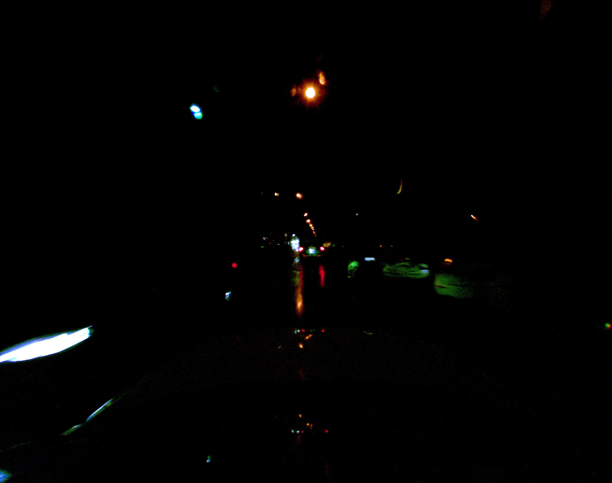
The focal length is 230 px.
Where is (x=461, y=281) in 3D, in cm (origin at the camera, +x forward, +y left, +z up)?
(429, -283, -75)

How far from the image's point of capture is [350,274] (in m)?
8.93

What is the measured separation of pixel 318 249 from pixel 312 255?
0.61 meters

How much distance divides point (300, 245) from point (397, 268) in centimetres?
1083

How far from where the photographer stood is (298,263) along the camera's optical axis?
590 inches

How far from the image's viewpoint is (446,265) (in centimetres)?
451

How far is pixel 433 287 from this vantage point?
183 inches

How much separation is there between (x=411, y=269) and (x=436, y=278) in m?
1.97

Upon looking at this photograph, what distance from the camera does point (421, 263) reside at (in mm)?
6445

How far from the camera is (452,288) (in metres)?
4.36

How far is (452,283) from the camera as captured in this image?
173 inches

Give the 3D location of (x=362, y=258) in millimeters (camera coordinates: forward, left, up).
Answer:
(9925, -2268, -765)

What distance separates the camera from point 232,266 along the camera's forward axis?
6191 mm

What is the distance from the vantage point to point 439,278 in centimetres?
463

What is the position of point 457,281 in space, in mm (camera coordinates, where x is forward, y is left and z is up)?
(4321, -2770, -773)
